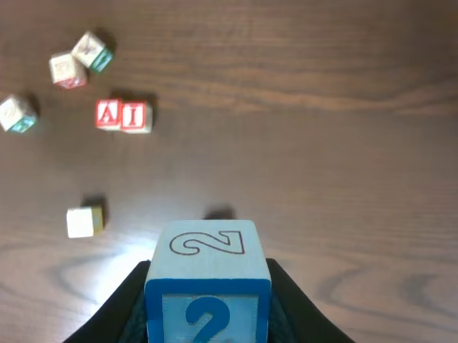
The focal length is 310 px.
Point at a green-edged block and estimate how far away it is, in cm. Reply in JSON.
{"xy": [102, 61], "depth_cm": 38.1}
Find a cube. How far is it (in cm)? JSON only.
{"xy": [15, 114], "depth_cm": 37.6}
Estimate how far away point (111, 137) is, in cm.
39.3
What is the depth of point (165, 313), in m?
0.072
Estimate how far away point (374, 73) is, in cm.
35.6
